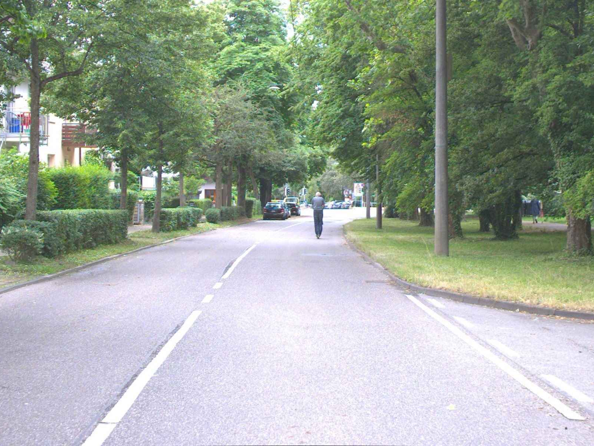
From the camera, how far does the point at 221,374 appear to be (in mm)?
11394

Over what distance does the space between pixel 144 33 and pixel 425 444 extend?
2158cm

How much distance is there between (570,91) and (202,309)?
1380 centimetres

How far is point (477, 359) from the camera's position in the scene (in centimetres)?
1241

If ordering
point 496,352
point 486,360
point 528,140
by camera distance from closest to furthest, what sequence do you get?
point 486,360 < point 496,352 < point 528,140

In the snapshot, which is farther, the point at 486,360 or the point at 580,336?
the point at 580,336

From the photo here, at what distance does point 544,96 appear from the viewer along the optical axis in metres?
28.8

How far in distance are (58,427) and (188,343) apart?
205 inches

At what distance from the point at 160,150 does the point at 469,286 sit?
948 inches

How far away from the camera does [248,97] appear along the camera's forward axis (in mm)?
77562

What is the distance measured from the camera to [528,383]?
10.8 meters

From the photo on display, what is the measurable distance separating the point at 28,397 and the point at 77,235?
20.4 metres

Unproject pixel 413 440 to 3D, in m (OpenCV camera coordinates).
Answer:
(0.75, 1.39, 8.21)

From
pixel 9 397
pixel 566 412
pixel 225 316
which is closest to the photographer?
pixel 566 412

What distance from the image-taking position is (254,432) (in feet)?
27.7

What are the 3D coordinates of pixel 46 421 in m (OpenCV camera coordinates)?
(-1.72, 1.35, 8.76)

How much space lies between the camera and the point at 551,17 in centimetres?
3083

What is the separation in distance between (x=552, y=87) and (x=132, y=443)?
22137 millimetres

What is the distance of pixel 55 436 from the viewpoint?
824 centimetres

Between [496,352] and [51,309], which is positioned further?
[51,309]

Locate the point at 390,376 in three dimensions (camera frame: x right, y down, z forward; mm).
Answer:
(824, 1344, 11207)

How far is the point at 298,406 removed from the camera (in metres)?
9.46

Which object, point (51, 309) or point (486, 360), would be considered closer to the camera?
point (486, 360)
